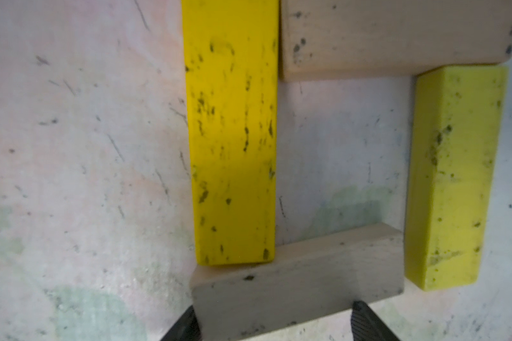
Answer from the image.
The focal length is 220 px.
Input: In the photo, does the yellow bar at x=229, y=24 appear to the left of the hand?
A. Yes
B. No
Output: A. Yes
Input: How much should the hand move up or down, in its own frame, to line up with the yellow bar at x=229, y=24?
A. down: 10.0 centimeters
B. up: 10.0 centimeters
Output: B. up: 10.0 centimeters
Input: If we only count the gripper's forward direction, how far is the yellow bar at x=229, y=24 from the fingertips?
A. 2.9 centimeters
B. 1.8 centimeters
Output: B. 1.8 centimeters
